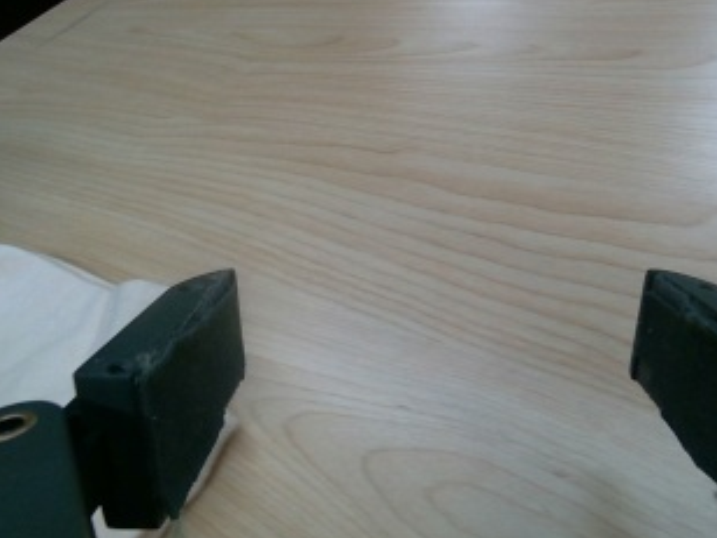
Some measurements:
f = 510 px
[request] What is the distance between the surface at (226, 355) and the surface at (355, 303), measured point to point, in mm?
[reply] They're about 97 millimetres apart.
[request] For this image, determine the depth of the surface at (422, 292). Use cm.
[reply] 18.1 centimetres or so.
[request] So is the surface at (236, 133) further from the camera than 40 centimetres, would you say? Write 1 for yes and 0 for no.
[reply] 0
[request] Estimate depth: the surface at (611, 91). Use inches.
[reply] Maybe 8.7 inches.
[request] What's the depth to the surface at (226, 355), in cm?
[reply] Somewhere near 9.2 centimetres.
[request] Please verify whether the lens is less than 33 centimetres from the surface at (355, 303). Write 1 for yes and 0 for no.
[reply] 1
